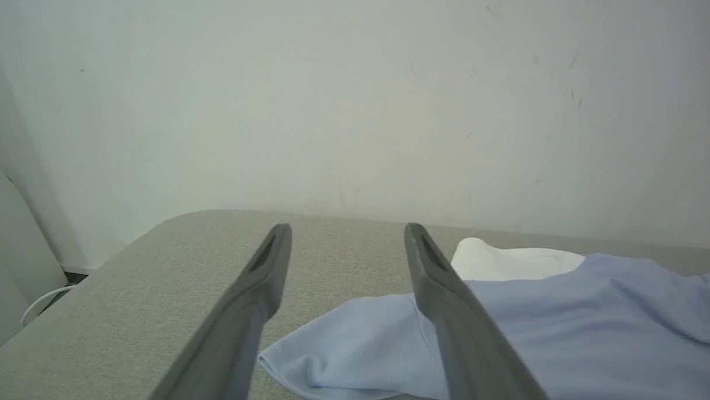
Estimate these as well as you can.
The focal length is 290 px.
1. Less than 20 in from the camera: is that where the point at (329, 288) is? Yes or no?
yes
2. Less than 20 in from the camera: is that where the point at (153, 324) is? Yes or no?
yes
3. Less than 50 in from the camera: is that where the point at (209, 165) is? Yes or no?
yes
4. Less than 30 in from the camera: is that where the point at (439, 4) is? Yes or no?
yes
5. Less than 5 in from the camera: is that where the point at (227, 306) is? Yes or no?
yes
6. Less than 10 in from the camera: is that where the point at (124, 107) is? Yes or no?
no
